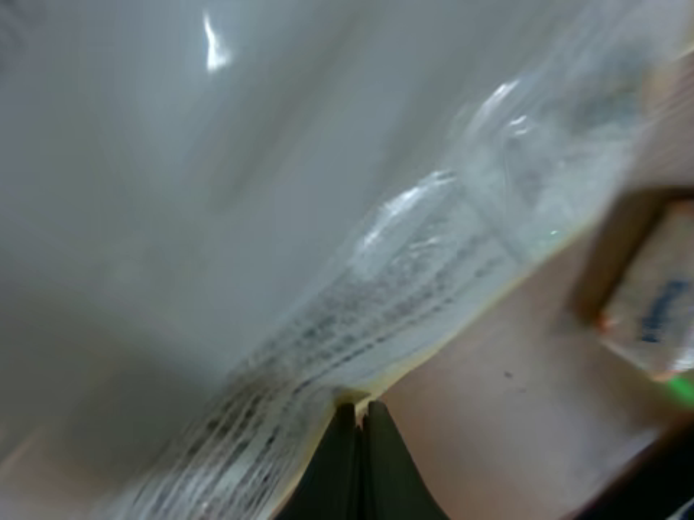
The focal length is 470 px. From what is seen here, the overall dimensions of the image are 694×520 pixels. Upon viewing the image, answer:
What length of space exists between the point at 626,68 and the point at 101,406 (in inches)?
5.17

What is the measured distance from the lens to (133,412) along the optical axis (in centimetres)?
9.5

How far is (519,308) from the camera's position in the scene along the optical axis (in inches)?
5.34

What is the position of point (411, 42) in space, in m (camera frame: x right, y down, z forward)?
(0.011, -0.037, 0.078)

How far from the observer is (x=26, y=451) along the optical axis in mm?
89

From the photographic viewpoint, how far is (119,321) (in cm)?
8.3

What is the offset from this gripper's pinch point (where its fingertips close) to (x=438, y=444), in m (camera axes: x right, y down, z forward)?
(0.029, 0.029, 0.063)

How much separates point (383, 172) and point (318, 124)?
1.7 cm

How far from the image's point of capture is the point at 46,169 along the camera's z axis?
2.58 inches

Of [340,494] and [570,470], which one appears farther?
[570,470]

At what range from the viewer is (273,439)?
0.389 feet

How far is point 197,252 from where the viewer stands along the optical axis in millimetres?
82

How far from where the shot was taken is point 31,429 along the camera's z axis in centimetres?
8.7

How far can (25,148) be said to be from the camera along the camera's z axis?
6.3 centimetres

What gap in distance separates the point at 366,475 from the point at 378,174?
5.3 cm

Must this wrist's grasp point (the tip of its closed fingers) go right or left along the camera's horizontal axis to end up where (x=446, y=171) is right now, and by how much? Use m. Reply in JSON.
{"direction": "right", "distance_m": 0.018}

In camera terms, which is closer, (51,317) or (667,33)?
(51,317)

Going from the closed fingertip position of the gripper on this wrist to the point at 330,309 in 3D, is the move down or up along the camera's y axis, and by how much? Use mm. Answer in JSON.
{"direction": "up", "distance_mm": 23}

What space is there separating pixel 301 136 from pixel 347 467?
2.07 inches

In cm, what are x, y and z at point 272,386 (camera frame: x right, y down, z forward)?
(-1.7, 2.9, 10.8)

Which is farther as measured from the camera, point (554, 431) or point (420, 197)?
point (554, 431)

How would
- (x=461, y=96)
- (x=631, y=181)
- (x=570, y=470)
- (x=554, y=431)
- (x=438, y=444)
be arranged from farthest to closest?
(x=570, y=470)
(x=554, y=431)
(x=438, y=444)
(x=631, y=181)
(x=461, y=96)

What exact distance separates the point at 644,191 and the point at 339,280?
0.315 ft

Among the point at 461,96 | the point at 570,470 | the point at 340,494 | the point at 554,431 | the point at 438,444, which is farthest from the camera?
the point at 570,470

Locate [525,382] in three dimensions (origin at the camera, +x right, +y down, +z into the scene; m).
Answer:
(0.063, 0.043, 0.162)

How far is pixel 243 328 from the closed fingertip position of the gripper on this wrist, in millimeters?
31

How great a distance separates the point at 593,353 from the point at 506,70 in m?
0.128
